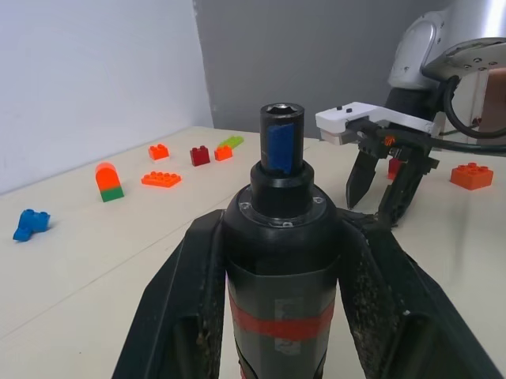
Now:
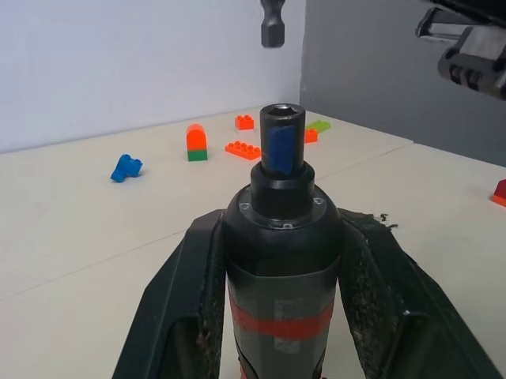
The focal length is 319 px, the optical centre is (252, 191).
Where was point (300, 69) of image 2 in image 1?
[205, 91]
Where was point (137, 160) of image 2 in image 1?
[43, 213]
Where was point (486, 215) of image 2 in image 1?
hidden
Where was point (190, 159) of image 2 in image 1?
[104, 199]
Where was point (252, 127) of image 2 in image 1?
[167, 155]
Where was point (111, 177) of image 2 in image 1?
[14, 237]
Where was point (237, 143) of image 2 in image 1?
[153, 173]
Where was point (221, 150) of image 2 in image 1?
[137, 184]
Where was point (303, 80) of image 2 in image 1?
[211, 100]
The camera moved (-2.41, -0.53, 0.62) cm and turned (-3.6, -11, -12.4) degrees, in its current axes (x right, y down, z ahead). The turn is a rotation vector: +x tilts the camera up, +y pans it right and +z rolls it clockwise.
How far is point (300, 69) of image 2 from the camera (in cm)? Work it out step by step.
Match in image 1: (205, 91)
Lens distortion: small
With the camera's turn undone = (205, 91) rotated by (3.6, 11, 12.4) degrees = (291, 68)
Shift in x = 291 - 300 = -9 px, too small to triangulate
Depth ≈ 91.4 cm
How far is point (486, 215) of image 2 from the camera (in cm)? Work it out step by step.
Match in image 1: hidden, so can't triangulate
Depth ≈ 37.0 cm
